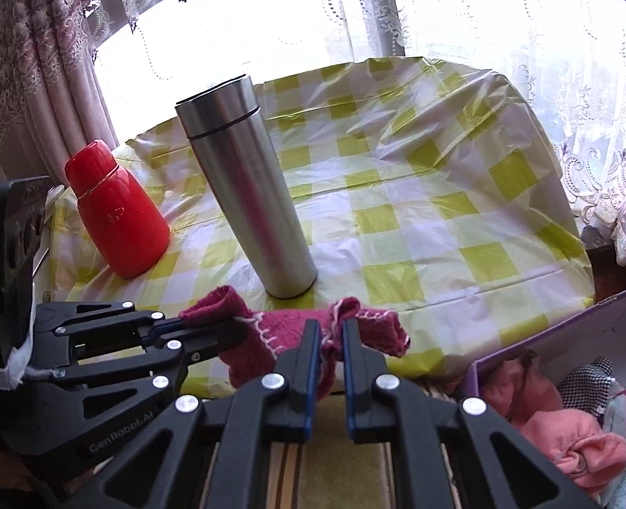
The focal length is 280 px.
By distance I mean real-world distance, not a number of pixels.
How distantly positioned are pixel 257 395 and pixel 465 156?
43.1cm

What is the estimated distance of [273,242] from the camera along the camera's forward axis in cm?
26.5

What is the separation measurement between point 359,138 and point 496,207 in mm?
313

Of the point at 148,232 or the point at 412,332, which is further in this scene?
the point at 148,232

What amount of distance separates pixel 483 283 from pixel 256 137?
0.864 feet

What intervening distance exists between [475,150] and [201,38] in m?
0.70

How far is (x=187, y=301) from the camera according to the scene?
35.9cm

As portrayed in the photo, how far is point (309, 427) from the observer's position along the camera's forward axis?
0.209 ft

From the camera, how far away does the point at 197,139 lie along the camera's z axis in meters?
0.20

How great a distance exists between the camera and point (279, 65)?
615mm

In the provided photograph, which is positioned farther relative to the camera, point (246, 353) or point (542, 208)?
point (542, 208)

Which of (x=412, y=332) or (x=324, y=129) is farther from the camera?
(x=324, y=129)

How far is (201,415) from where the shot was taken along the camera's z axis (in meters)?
0.06

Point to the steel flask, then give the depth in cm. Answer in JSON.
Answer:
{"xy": [250, 187], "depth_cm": 22.5}

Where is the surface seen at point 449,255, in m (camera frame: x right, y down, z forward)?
(0.158, 0.001, 0.305)

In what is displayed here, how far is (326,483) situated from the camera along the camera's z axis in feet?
0.53

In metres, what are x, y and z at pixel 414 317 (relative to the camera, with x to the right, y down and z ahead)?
(0.099, 0.062, 0.262)

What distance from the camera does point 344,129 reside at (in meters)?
0.56
